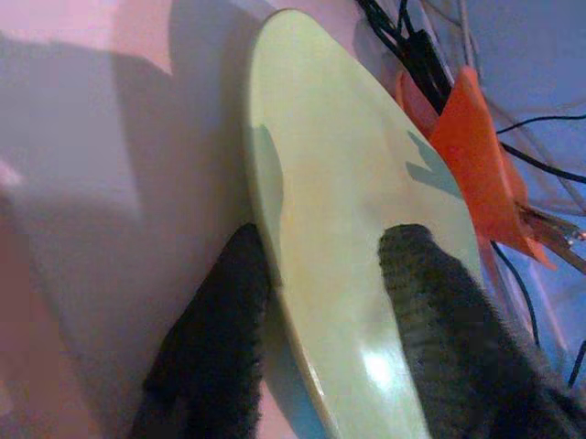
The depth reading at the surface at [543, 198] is forty-five centimetres.
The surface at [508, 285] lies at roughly forty-six centimetres from the camera.
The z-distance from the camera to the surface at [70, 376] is seven centimetres.
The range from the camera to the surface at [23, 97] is seven centimetres.
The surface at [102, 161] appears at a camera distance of eight centimetres.
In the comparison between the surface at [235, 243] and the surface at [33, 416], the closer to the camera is the surface at [33, 416].
